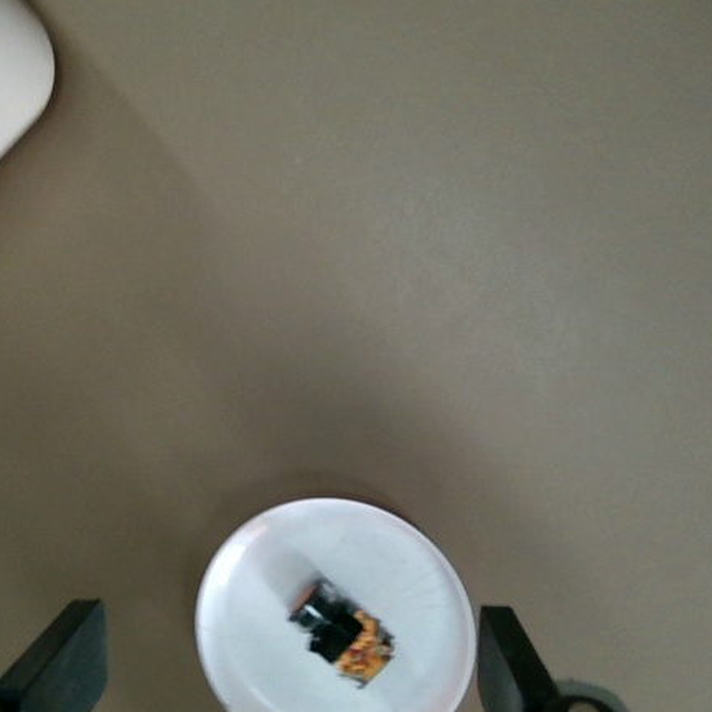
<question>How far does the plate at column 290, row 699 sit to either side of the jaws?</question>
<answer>0.021 metres to the left</answer>
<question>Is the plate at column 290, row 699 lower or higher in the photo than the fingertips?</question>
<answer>lower</answer>
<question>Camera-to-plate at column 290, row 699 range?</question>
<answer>0.444 metres</answer>
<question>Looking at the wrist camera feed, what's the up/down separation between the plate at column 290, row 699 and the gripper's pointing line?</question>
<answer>0.189 metres down</answer>
